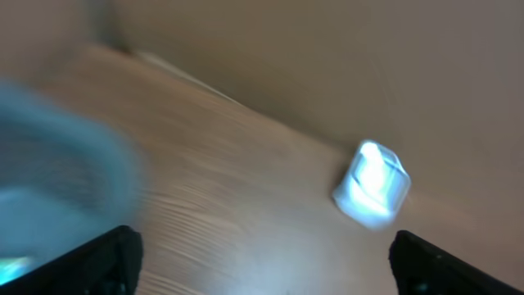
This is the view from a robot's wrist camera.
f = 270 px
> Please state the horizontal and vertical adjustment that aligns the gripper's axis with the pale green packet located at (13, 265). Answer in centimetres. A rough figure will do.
left 34, down 23
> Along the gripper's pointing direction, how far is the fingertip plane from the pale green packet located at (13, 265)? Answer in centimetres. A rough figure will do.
18
